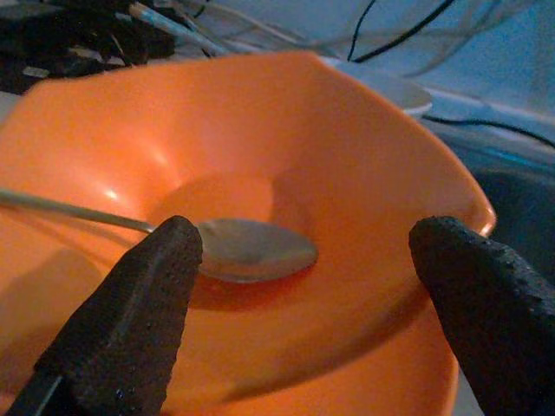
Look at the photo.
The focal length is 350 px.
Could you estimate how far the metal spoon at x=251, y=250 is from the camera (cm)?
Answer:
15.7
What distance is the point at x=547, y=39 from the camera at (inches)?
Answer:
14.5
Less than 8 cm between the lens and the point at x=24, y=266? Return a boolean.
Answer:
False
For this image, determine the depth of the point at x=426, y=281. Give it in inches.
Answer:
3.7
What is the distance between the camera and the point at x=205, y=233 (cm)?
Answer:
15.5
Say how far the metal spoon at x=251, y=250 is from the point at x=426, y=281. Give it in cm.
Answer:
8.1
